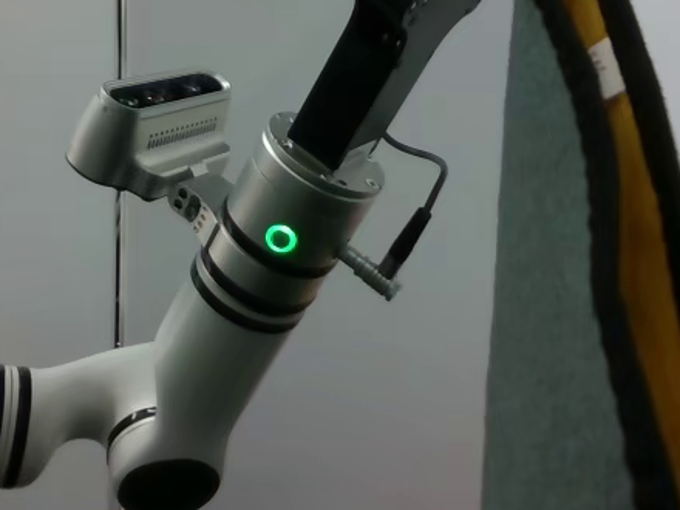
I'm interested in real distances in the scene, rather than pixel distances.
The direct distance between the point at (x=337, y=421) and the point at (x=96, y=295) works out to 8.7 in.
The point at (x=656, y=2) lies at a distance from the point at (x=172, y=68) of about 16.5 in.
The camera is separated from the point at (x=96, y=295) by 28.8 in.
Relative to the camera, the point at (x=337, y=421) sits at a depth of 30.7 in.
